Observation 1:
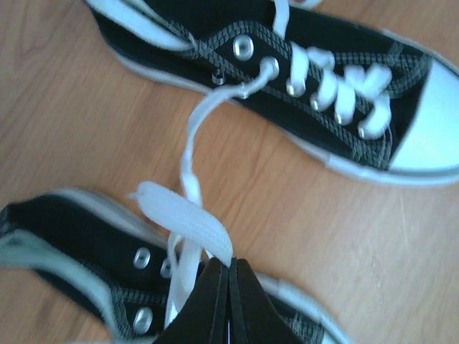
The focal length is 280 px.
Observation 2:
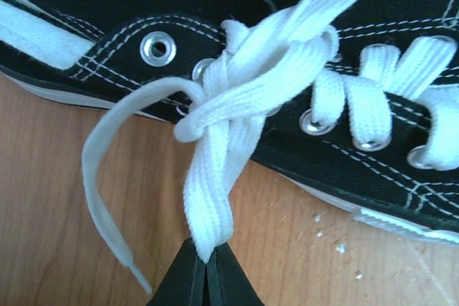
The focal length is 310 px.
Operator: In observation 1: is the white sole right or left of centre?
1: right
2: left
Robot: 2
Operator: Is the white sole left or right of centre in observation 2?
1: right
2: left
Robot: 1
